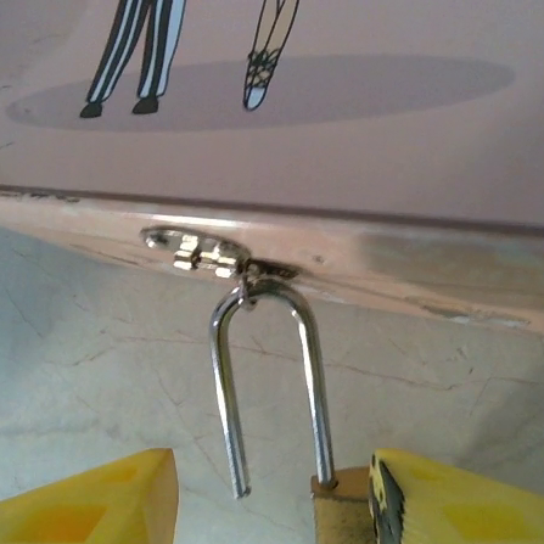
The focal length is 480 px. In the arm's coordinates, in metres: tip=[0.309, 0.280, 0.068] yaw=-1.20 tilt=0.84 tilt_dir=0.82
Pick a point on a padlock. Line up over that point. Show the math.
Padlock: at (341, 508)
Going straight down, the gripper lands at: (323, 464)
Gap right in the picture ≈ 0.004 m
Gap up in the picture ≈ -0.010 m
Picture right, in the arm's axes = (cos(yaw), sin(yaw)) = (cos(-1.20), sin(-1.20)) = (0.362, -0.932)
Picture up, in the arm's axes = (-sin(yaw), cos(yaw)) = (0.932, 0.362)
Move = gap right * picture right + gap up * picture up = 0.004 * (0.362, -0.932) + (-0.010) * (0.932, 0.362) = (-0.008, -0.007) m
Goal = tip + move = (0.309, 0.280) + (-0.008, -0.007) = (0.301, 0.273) m
Distance to move = sqrt((-0.008)^2 + (-0.007)^2) = 0.011 m
Lined up already (within 0.02 m)? 0.011 < 0.02, so yes
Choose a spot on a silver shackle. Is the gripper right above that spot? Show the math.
Silver shackle: at (250, 292)
Going straight down, the gripper lands at: (323, 464)
Gap right in the picture ≈ -0.004 m
Gap up in the picture ≈ 0.036 m
Picture right, in the arm's axes = (cos(yaw), sin(yaw)) = (cos(-1.20), sin(-1.20)) = (0.362, -0.932)
Picture up, in the arm's axes = (-sin(yaw), cos(yaw)) = (0.932, 0.362)
Move = gap right * picture right + gap up * picture up = -0.004 * (0.362, -0.932) + 0.036 * (0.932, 0.362) = (0.032, 0.017) m
Goal = tip + move = (0.309, 0.280) + (0.032, 0.017) = (0.341, 0.297) m
Distance to move = sqrt(0.032^2 + 0.017^2) = 0.036 m
Lined up (within 0.02 m)? 0.036 >= 0.02, so no
